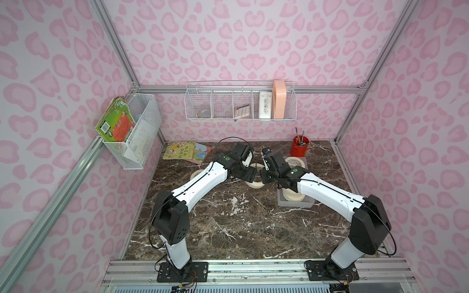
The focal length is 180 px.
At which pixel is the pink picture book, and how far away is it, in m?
(202, 151), 1.159 m
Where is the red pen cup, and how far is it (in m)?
(299, 146), 1.059 m
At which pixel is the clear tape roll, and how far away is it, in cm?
(201, 113), 95.0 cm
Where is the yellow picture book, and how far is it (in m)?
(175, 150), 1.182 m
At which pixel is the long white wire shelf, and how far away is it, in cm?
(203, 100), 100.8 cm
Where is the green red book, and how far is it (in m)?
(117, 122), 0.734 m
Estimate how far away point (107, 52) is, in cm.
77.1
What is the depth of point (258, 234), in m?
0.850
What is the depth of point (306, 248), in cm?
80.8
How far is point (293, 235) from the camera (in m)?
0.842
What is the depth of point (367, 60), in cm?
88.4
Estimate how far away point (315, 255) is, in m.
0.794
